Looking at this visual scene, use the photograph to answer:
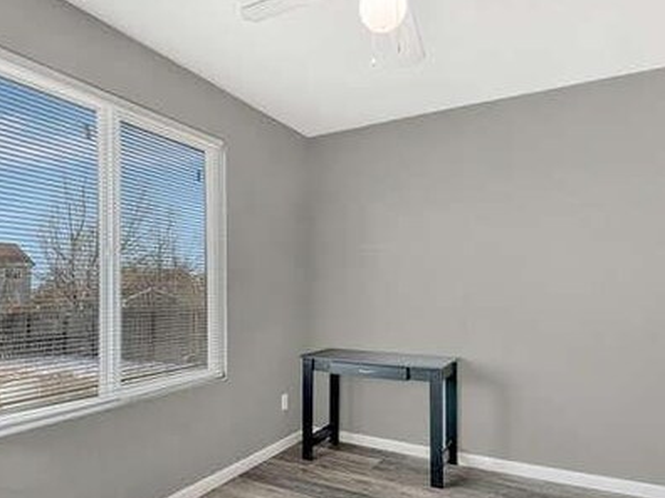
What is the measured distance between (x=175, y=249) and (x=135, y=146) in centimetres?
61

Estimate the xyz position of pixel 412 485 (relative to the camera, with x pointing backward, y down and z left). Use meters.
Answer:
(-2.88, 1.49, -0.50)

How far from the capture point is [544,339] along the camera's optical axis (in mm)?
3041

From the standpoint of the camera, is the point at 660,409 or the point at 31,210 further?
the point at 660,409

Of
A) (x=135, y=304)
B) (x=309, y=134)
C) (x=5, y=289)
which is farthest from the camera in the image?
(x=309, y=134)

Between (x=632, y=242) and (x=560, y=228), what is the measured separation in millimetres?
394

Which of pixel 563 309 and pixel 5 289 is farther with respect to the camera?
pixel 563 309

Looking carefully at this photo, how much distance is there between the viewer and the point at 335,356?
11.0 feet

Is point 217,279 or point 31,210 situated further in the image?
point 217,279

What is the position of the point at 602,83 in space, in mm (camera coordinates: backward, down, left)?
(-3008, -1002, -1639)

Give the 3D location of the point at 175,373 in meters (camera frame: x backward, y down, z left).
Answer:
(-2.72, 0.74, 0.93)

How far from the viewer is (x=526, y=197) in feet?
10.4

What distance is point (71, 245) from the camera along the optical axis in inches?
85.9

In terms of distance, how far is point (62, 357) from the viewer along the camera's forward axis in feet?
6.93

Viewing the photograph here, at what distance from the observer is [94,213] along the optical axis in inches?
90.2

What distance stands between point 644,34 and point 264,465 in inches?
132

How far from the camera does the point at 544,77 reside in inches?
117

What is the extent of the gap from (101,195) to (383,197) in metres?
2.04

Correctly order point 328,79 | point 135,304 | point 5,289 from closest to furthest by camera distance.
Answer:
point 5,289 < point 135,304 < point 328,79

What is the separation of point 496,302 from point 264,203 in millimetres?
1765

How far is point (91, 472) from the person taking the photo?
211cm

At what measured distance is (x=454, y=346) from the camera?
131 inches

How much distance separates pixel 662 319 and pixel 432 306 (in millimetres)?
1348
